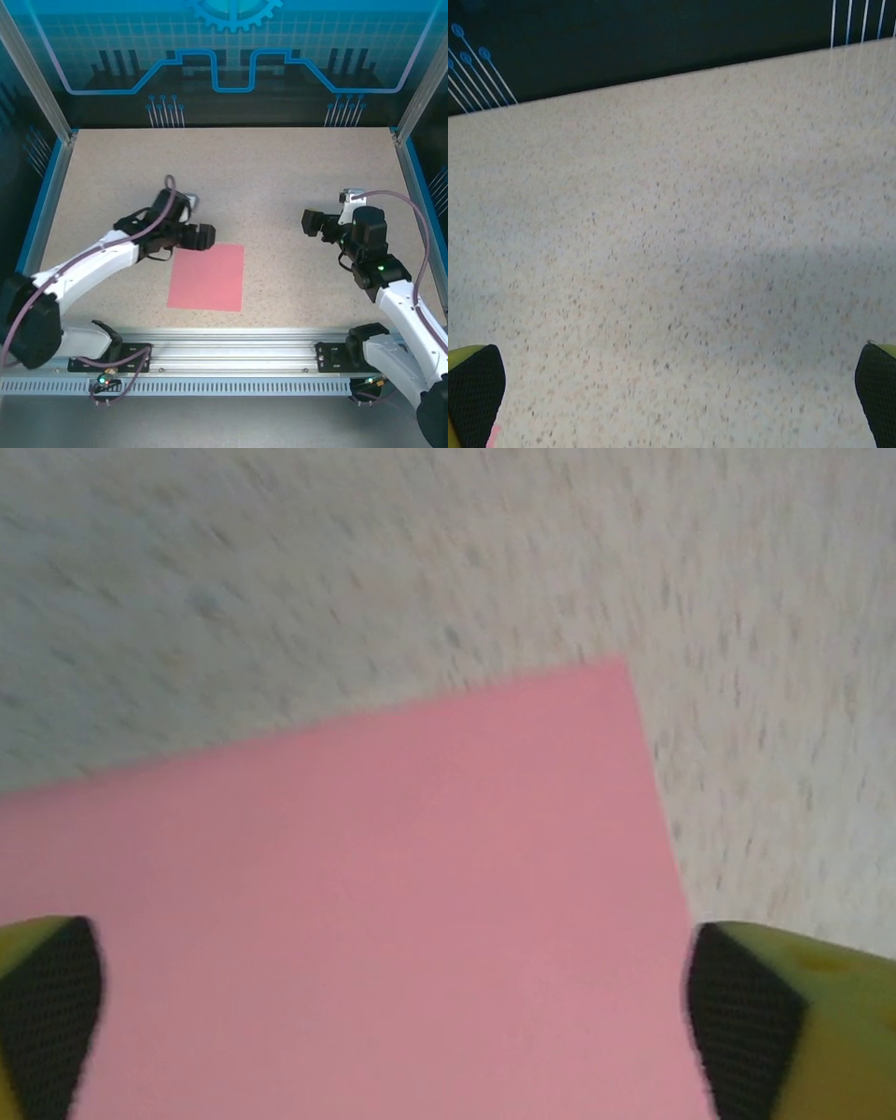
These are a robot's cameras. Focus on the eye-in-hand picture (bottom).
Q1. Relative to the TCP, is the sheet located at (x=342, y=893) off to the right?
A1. no

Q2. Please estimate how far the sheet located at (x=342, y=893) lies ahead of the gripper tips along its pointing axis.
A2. 89 millimetres

